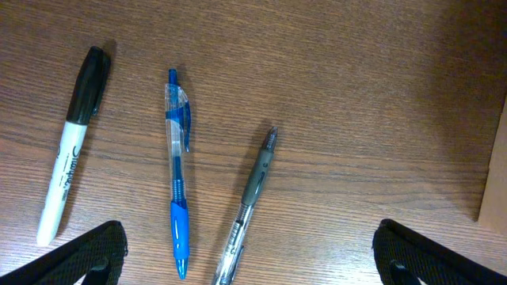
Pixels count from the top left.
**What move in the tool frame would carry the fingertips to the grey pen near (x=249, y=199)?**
left 0.2 centimeters / down 4.0 centimeters / forward 7.1 centimeters

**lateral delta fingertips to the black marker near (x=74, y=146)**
left 11.5 centimeters

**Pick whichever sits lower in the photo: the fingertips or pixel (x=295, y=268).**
pixel (x=295, y=268)

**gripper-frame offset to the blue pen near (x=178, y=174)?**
left 5.0 centimeters / down 2.3 centimeters / forward 7.5 centimeters

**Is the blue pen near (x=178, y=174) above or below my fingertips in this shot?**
above

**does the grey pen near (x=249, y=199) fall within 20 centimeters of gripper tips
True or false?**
true

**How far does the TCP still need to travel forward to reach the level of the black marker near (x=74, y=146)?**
7.4 centimeters

